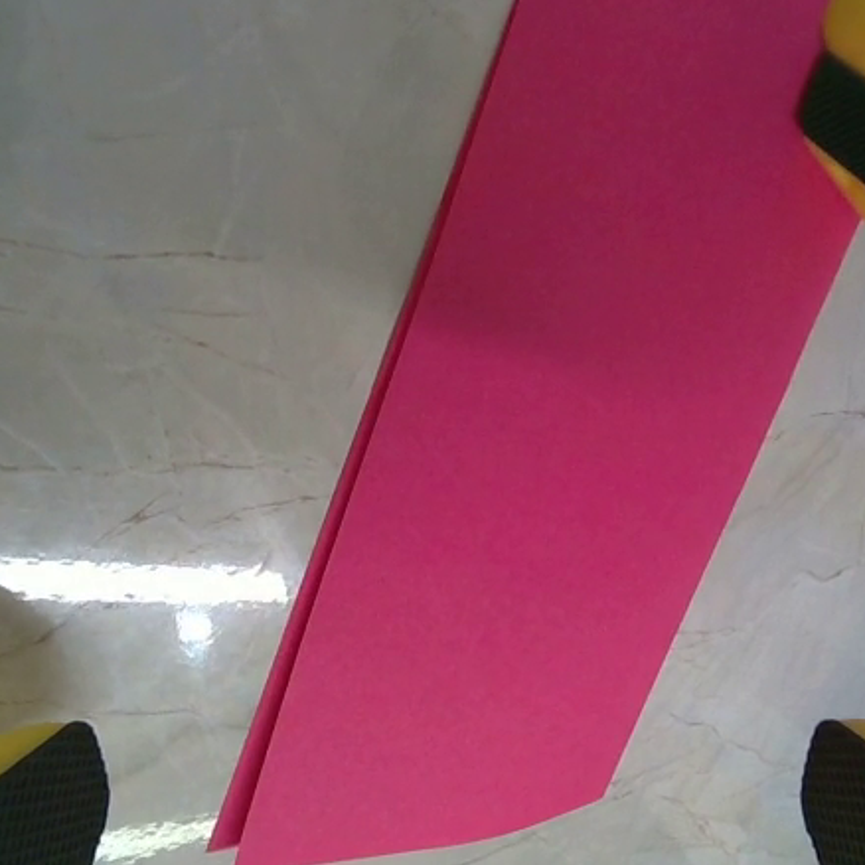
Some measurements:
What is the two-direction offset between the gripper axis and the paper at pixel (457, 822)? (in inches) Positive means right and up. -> (0.1, -2.6)
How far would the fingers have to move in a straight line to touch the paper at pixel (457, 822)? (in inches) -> 3.1
